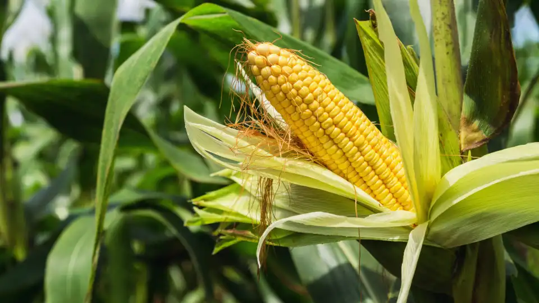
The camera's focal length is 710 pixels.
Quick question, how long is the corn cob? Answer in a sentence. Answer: That's around 167 millimeters.
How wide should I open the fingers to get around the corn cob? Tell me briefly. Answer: About 45 millimeters, judging by the image.
